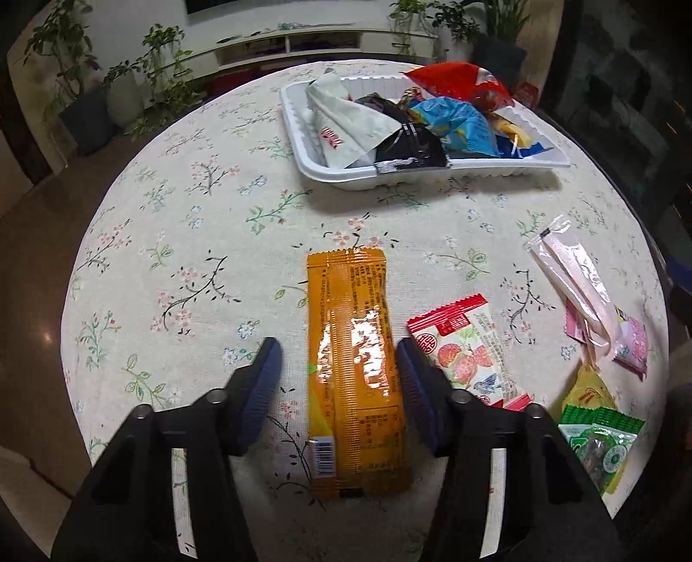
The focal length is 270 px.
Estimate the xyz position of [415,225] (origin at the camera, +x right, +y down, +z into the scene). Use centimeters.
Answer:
(5.2, -3.6, 17.3)

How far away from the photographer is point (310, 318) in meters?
0.130

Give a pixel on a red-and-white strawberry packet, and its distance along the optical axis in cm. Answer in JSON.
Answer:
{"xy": [467, 350], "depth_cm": 11.7}

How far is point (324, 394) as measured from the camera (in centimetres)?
11.0

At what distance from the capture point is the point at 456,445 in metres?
0.056

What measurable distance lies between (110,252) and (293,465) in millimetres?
216

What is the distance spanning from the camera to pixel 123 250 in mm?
166

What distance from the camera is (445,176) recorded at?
0.624 ft

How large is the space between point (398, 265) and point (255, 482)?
0.472ft

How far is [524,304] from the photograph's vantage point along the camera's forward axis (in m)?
0.141

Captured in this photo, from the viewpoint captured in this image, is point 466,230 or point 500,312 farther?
point 466,230

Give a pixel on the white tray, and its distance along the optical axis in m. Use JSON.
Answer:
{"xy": [433, 173], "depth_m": 0.171}

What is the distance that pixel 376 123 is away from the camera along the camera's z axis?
0.516 feet

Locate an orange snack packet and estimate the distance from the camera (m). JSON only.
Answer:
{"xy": [355, 368], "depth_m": 0.114}

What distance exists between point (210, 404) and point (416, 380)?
0.071m

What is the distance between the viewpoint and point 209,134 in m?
0.251

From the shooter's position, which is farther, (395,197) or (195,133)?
(195,133)

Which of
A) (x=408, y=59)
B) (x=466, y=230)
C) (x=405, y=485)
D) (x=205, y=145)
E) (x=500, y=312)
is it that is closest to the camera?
(x=405, y=485)

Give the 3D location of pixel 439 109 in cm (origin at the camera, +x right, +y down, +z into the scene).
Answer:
(9.2, -15.3, 19.4)

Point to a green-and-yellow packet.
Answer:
(597,424)

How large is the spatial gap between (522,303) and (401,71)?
43.1 centimetres
